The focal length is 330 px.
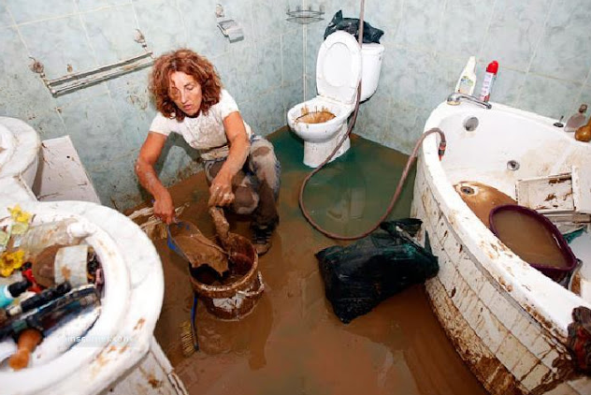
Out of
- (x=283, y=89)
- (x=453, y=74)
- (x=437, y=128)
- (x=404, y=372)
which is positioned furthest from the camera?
(x=283, y=89)

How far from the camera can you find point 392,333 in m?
1.45

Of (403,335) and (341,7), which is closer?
(403,335)

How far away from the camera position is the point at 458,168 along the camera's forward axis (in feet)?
6.69

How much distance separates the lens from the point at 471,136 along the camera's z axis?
6.36ft

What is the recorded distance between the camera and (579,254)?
151 centimetres

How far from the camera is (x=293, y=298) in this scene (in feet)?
5.23

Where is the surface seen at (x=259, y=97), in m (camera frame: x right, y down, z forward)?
(-0.27, -0.76, 2.52)

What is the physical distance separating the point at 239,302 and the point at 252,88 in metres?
1.60

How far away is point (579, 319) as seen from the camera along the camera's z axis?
86 centimetres

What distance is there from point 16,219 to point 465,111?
6.61 ft

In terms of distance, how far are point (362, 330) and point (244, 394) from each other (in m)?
0.55

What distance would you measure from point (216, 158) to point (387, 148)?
4.67ft

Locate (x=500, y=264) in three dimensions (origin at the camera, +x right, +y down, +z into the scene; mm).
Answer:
(634, 207, 1020)

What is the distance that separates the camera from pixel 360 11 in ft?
6.90

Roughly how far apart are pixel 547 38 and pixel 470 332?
1470mm

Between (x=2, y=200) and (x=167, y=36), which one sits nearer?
(x=2, y=200)

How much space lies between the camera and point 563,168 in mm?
1658

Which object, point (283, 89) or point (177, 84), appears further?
point (283, 89)

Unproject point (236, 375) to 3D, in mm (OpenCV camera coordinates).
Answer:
(-238, 713, 1325)

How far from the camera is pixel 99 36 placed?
158cm

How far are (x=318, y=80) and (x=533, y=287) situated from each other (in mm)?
1863

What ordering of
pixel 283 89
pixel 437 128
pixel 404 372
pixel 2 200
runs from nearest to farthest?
1. pixel 2 200
2. pixel 404 372
3. pixel 437 128
4. pixel 283 89
